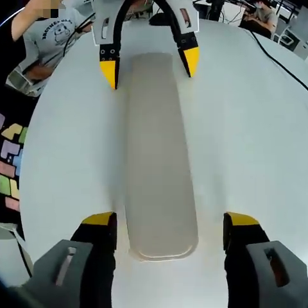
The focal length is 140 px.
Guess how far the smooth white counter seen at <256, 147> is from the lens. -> 13.0cm.
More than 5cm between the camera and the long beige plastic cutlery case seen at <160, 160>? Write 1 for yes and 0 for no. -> 1
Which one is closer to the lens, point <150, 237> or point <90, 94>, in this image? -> Point <150, 237>.
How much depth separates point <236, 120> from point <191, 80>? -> 2.3cm.
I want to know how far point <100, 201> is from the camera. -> 12.9cm.
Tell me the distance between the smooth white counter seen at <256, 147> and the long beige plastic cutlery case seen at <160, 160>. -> 12.0cm.
